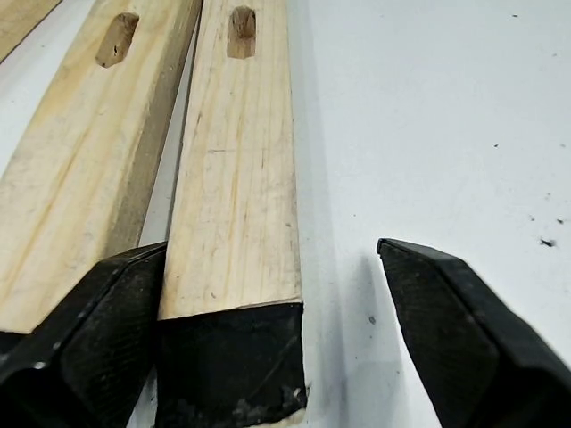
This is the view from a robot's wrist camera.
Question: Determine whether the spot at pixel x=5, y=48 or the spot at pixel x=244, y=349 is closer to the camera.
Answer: spot at pixel x=244, y=349

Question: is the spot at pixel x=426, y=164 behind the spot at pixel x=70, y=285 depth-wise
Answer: yes

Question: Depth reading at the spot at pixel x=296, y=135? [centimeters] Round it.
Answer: 13

